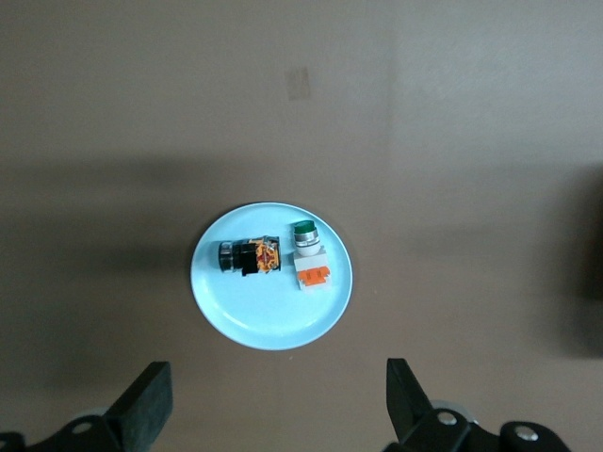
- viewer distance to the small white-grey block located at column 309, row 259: 39.5 centimetres
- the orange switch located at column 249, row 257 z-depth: 39.3 centimetres
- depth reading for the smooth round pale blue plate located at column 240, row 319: 44.7 centimetres
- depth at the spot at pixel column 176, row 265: 42.9 centimetres
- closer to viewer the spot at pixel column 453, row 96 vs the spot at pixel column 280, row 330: the spot at pixel column 453, row 96
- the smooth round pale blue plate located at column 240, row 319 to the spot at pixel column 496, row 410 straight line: 36.9 centimetres
